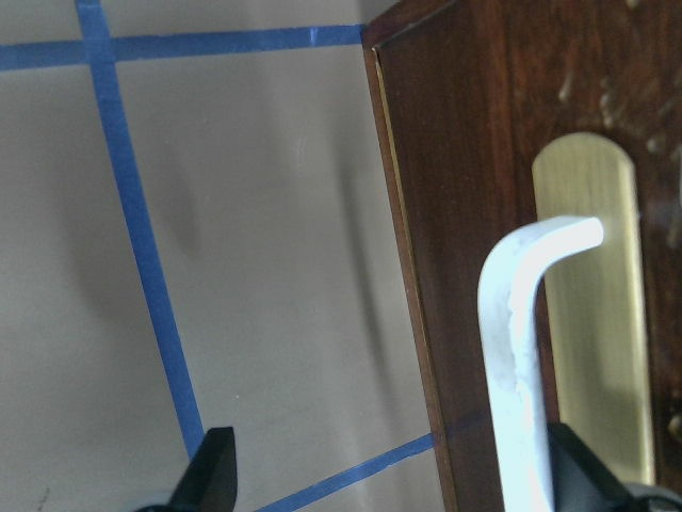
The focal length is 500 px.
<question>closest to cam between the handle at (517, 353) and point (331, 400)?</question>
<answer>the handle at (517, 353)</answer>
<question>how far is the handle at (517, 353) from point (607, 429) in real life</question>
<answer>5.6 cm</answer>
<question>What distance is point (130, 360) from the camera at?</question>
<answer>24.0 cm</answer>
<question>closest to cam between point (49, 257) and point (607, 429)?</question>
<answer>point (607, 429)</answer>
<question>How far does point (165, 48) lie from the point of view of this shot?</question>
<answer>23.3 cm</answer>
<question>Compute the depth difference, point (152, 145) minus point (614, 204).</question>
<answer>8.6 cm</answer>
